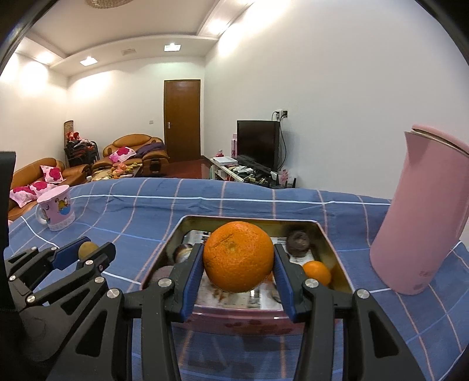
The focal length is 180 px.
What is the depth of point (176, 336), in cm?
13.2
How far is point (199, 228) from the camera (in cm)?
27.1
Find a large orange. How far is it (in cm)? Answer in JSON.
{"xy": [238, 251], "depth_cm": 9.8}
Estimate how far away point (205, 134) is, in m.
4.00
